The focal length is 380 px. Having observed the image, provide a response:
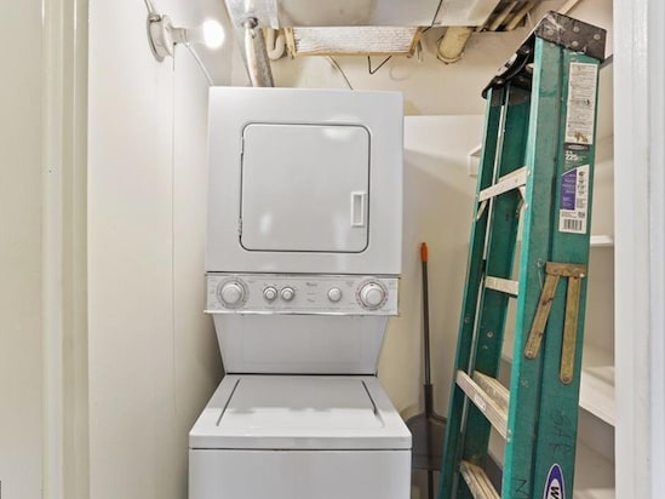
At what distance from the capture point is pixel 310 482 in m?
1.14

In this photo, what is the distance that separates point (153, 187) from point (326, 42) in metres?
1.37

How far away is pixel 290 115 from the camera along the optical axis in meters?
1.53

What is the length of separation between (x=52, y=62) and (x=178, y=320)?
997 mm

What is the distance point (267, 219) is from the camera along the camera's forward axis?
152 cm

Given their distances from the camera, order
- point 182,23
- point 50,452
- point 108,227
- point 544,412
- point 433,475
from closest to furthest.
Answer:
1. point 50,452
2. point 108,227
3. point 544,412
4. point 182,23
5. point 433,475

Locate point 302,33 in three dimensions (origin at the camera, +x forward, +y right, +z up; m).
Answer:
(2.01, -0.16, 1.14)

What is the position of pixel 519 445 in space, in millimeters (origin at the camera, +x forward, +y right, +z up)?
(1087, 509, -537)

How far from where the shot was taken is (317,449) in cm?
115

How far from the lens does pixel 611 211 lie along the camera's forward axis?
1.54m

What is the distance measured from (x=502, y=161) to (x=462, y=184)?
67 centimetres

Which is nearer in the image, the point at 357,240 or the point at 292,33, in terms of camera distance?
the point at 357,240

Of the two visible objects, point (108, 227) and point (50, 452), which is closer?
point (50, 452)

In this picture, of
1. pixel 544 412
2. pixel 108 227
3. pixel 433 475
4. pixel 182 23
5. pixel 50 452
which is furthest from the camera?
pixel 433 475

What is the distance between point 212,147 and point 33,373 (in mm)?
1044

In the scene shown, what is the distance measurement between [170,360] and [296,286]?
536 millimetres

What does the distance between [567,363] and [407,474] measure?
559 millimetres

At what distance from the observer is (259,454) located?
3.73 feet

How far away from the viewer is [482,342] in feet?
4.90

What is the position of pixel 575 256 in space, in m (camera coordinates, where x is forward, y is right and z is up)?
(1.10, 0.67, -0.02)

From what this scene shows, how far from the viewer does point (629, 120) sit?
1.89ft

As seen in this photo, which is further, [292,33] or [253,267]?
[292,33]

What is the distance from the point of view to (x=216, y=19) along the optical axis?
206 cm
